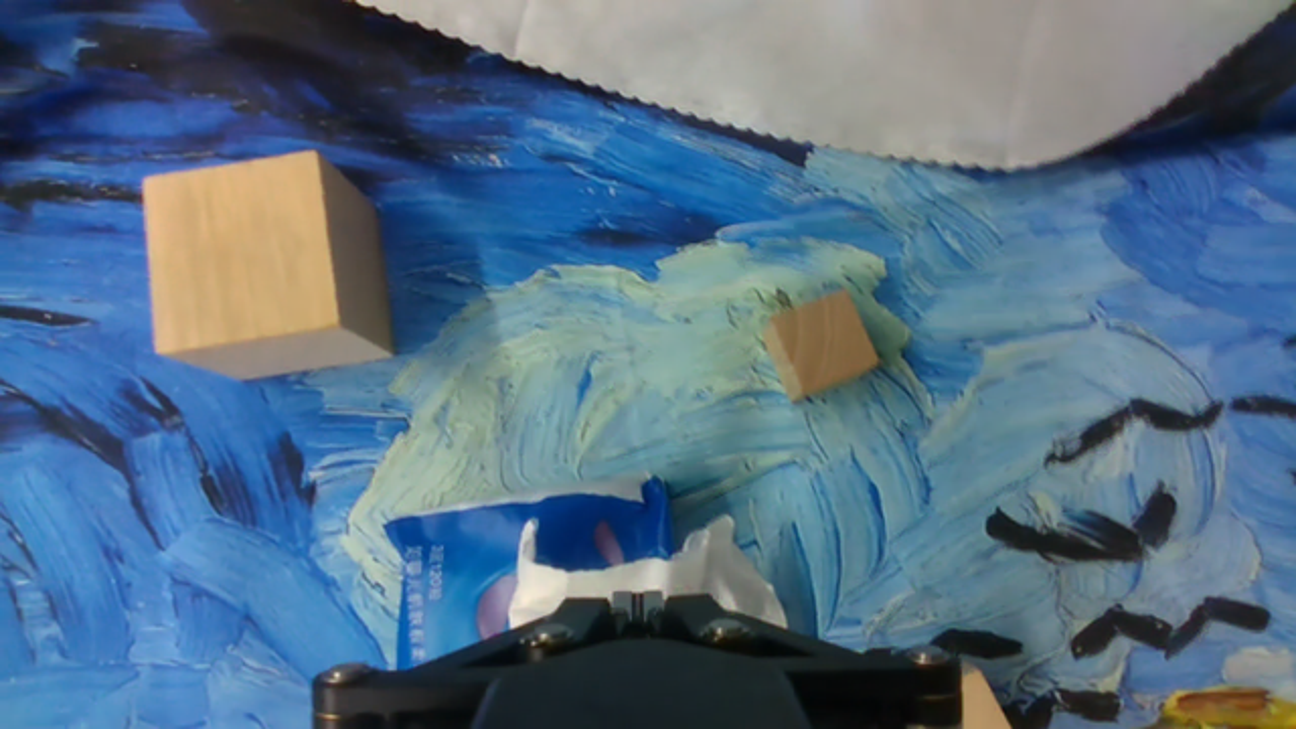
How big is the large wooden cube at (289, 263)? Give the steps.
True span: about 7.5 cm
Edge pixels: (150, 282), (379, 251)
Span in the image = sqrt((379 - 150)^2 + (282 - 251)^2) = 231 px
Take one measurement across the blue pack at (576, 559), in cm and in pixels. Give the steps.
True span: about 8.5 cm
Edge pixels: (404, 592), (671, 541)
Span in the image = sqrt((671 - 404)^2 + (592 - 541)^2) = 272 px
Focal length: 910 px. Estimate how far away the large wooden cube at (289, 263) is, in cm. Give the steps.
Distance from the camera = focal length * true span / span in the image = 910 * 7.5 / 231 = 29.5 cm
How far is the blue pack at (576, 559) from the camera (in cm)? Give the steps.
Distance from the camera = focal length * true span / span in the image = 910 * 8.5 / 272 = 28.4 cm
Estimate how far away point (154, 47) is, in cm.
35.8
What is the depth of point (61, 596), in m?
0.33
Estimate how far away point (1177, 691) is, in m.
0.32
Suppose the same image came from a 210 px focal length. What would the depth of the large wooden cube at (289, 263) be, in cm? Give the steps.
Distance from the camera = focal length * true span / span in the image = 210 * 7.5 / 231 = 6.8 cm
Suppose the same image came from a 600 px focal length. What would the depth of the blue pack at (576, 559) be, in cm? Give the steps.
Distance from the camera = focal length * true span / span in the image = 600 * 8.5 / 272 = 18.8 cm
